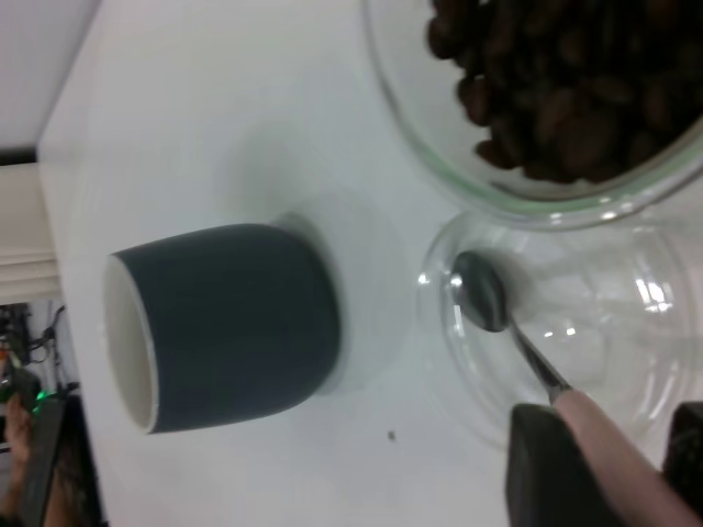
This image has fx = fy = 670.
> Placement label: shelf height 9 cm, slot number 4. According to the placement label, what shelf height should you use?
9 cm
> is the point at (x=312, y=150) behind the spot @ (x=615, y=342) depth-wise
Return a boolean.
True
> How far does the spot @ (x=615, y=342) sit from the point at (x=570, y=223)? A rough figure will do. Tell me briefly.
Straight line: 4 in.
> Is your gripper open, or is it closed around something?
Closed around a handle
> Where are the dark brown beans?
The dark brown beans are in a clear glass bowl.
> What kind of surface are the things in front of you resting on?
A white tabletop
